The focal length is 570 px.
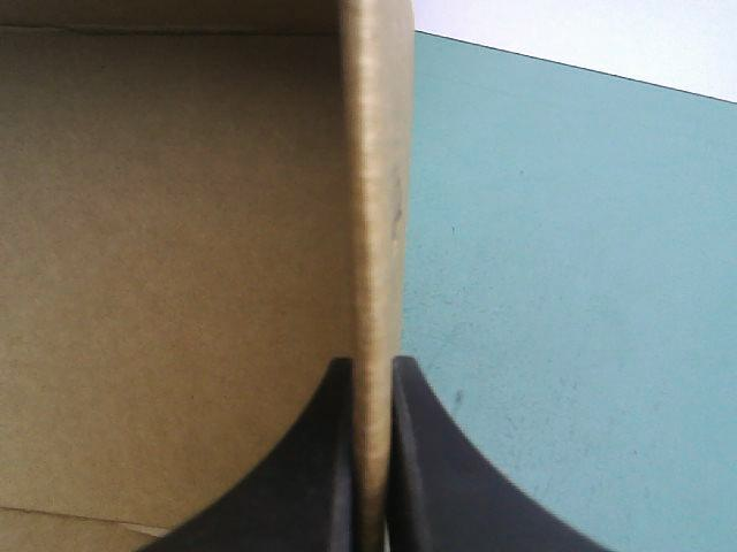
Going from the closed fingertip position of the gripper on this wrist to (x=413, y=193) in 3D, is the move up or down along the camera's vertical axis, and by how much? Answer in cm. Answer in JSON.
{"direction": "up", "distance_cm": 8.3}

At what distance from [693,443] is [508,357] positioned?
14.7 cm

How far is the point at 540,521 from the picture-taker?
0.066 meters

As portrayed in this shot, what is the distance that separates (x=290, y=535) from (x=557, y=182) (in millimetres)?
506

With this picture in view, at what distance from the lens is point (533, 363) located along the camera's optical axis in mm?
456

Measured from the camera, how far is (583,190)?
1.708 ft

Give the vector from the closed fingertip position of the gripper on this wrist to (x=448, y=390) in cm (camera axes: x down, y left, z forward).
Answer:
(7.9, -6.3, 32.5)

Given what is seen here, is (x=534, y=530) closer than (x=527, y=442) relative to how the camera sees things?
Yes

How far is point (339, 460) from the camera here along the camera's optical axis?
0.080 m

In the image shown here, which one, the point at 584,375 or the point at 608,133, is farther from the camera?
the point at 608,133

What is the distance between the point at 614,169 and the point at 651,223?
0.198 ft

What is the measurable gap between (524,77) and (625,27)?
0.396 ft

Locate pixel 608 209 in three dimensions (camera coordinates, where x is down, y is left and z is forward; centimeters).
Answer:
(-3.5, -21.6, 51.2)

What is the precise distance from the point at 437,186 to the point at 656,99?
0.240m

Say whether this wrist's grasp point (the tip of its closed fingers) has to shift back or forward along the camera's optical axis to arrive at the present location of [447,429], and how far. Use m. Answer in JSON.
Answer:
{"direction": "back", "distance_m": 0.033}

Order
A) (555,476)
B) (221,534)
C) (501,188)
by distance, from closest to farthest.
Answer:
(221,534), (555,476), (501,188)

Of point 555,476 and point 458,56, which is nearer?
point 555,476

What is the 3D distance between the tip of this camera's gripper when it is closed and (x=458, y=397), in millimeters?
341

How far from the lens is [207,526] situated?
0.063 m

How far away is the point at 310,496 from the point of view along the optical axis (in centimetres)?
7.0

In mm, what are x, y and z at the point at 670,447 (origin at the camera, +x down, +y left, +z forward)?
(149, -227, 429)

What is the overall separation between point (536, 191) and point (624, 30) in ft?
0.698

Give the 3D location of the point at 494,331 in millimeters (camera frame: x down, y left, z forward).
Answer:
(68, -105, 466)

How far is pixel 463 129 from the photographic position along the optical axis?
549 millimetres

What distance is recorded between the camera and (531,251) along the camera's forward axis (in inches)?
19.52

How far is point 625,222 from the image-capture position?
0.507 metres

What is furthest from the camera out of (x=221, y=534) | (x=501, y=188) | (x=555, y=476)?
(x=501, y=188)
